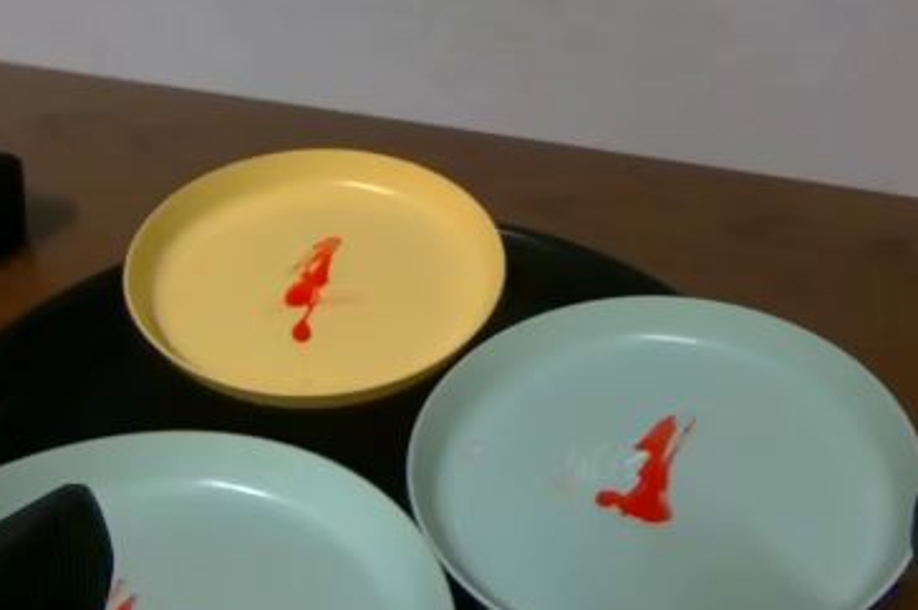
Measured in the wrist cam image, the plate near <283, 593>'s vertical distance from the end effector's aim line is 0.150m down.
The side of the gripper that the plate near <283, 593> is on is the left.
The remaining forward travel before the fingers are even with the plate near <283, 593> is 0.127m.
